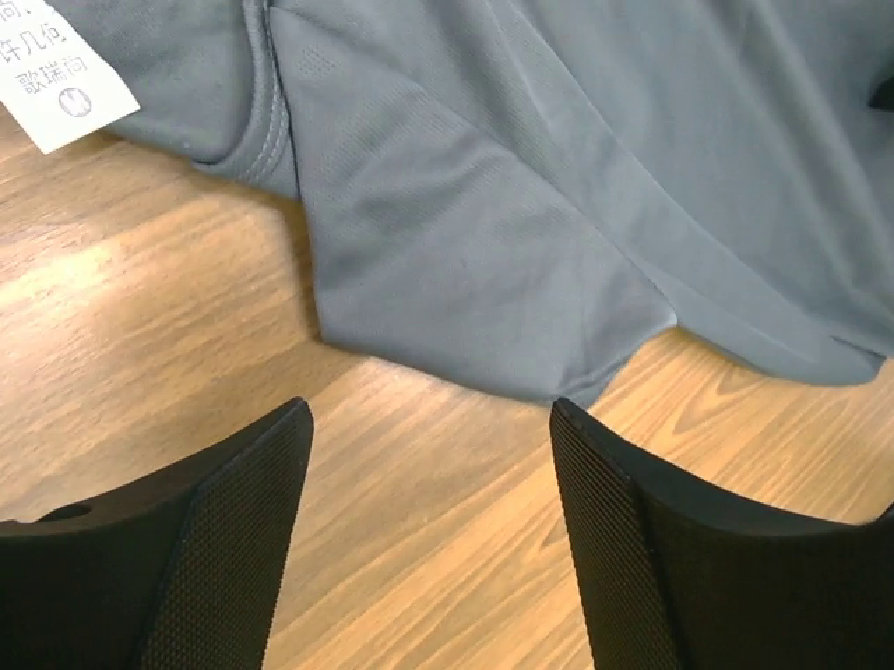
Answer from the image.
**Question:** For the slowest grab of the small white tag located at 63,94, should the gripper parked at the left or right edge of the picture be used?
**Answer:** right

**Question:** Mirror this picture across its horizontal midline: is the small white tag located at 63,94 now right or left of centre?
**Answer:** left

